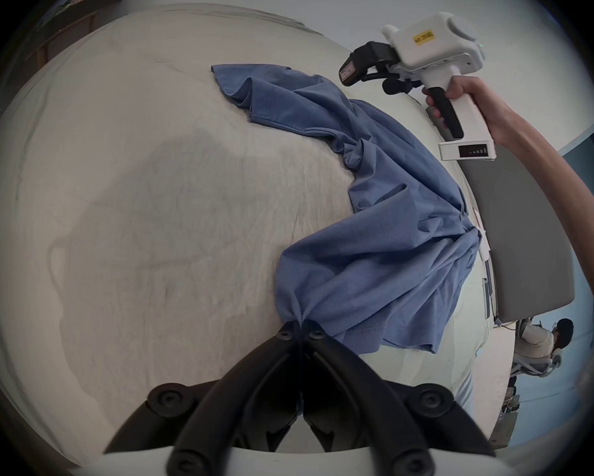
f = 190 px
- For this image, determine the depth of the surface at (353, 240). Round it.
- 5 inches
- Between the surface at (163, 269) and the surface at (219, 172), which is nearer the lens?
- The surface at (163, 269)
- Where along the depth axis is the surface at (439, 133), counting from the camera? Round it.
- 34 inches
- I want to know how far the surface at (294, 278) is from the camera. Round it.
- 5 inches
